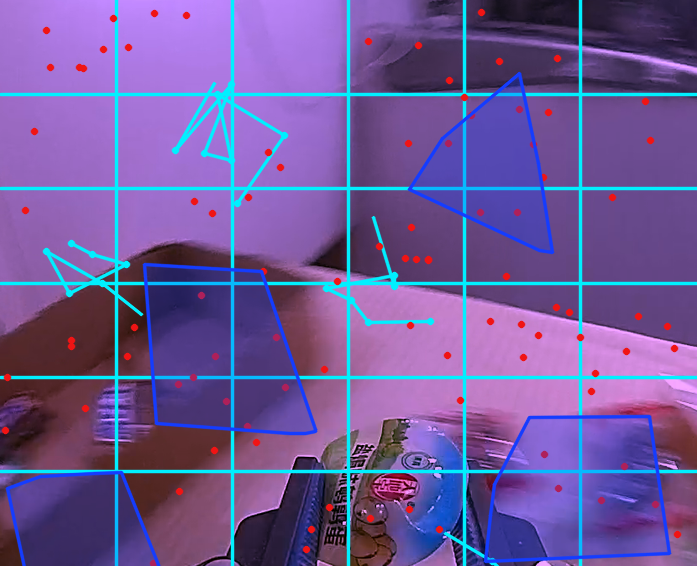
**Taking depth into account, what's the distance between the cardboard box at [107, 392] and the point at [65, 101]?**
23.6 cm

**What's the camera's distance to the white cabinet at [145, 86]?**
43.7 cm

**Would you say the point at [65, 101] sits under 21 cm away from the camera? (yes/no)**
No

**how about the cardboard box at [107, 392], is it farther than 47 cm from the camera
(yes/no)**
No

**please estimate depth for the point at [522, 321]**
38.0 cm

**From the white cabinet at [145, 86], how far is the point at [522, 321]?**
39.3 cm

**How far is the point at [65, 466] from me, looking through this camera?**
27.2 cm

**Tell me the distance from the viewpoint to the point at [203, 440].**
26.1 cm

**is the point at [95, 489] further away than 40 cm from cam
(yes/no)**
No

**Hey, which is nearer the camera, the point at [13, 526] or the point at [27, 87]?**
The point at [13, 526]

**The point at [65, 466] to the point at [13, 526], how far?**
5.3 cm

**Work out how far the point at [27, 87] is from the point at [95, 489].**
29.9 cm

